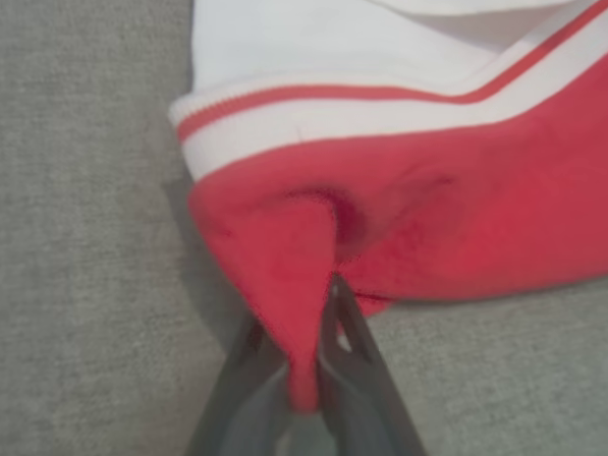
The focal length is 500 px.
(1) depth from camera for point (31, 368)
I need it in inches. Reply in plain English.
Solution: Its depth is about 3.4 in.
(2) depth from camera for point (240, 452)
I need it in inches. Reply in plain English.
Solution: Its depth is about 2.5 in.
(3) depth from camera for point (331, 355)
I need it in inches. Reply in plain English.
Solution: Its depth is about 3.2 in.
(4) depth from camera for point (546, 448)
I need it in inches. Reply in plain English.
Solution: Its depth is about 4.2 in.
(5) depth from camera for point (596, 97)
I need it in inches. Reply in plain English.
Solution: Its depth is about 5.7 in.
(6) depth from camera for point (329, 373)
I need it in inches. Reply in plain English.
Solution: Its depth is about 3.0 in.
(7) how far away is point (57, 448) from the camera in this shot
I need it in inches. Reply in plain English.
Solution: Somewhere near 3.2 in.
